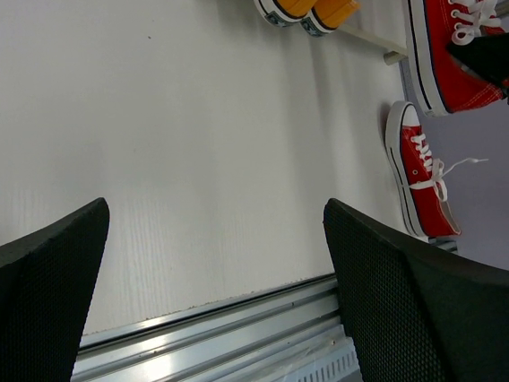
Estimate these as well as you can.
For the slowest grab of the red shoe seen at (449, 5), should the gripper parked at the right or left edge of the picture be used?
Answer: Left.
Where would you grab the red shoe, its right or left side, to pull it in toward the middle of the image?
Answer: Left.
